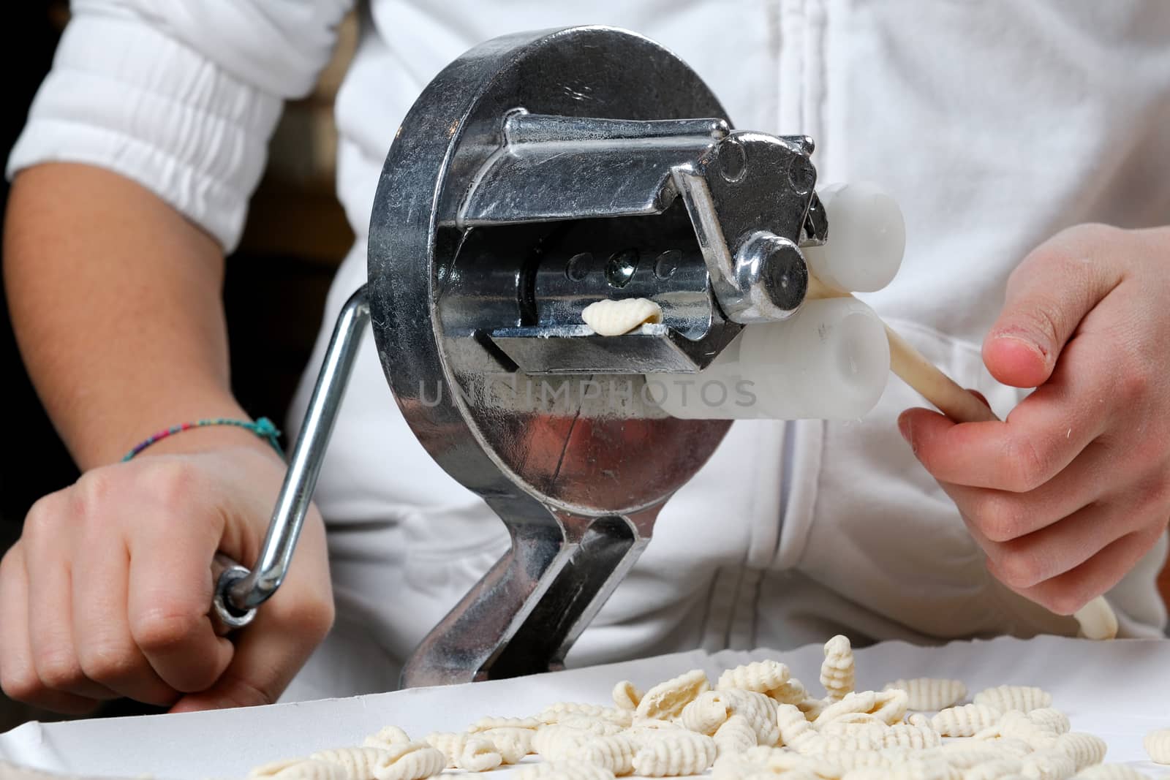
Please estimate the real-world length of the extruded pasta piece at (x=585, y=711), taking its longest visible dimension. 24 mm or so.
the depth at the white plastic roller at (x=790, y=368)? That's 465 mm.
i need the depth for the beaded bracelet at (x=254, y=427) Close to 607 mm.
